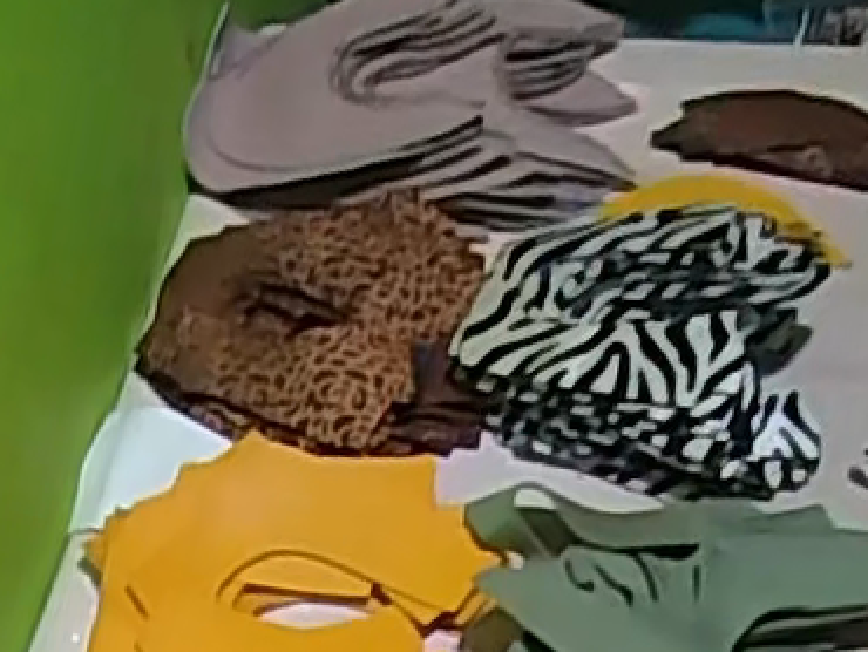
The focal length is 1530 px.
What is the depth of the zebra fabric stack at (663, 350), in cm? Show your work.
Edges: (452, 338), (807, 336)
True size: about 17.8 cm
Size in pixels = sqrt((807 - 452)^2 + (338 - 336)^2) = 355 px
Depth = focal length * true size / size in pixels = 1530 * 17.8 / 355 = 76.7 cm
